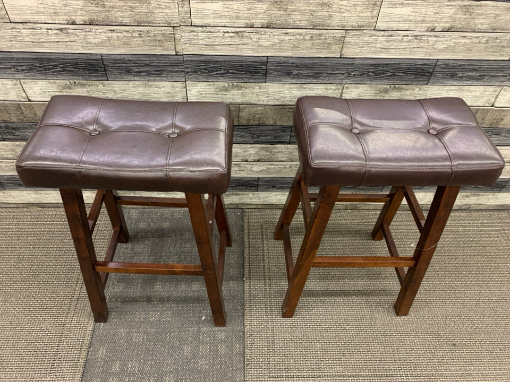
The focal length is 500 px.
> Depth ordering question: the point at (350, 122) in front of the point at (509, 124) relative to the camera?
Yes
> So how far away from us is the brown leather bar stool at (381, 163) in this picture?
1.12 meters
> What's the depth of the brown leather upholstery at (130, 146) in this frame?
1.14 meters
